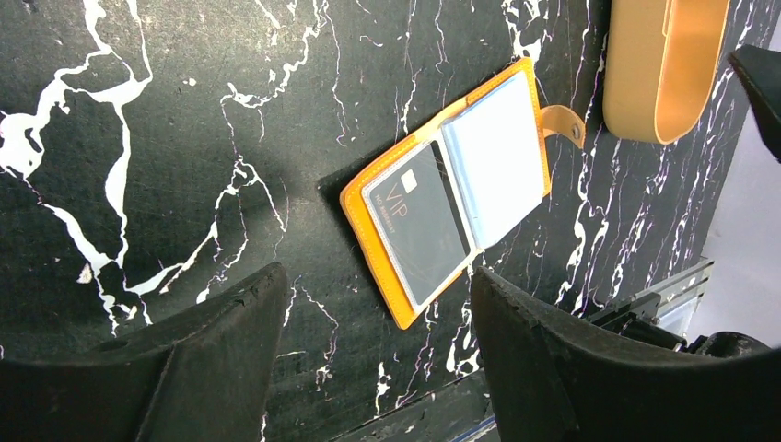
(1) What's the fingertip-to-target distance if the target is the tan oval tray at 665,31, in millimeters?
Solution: 263 mm.
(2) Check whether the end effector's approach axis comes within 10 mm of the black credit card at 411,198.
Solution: No.
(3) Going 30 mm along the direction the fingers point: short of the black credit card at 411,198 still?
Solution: Yes.
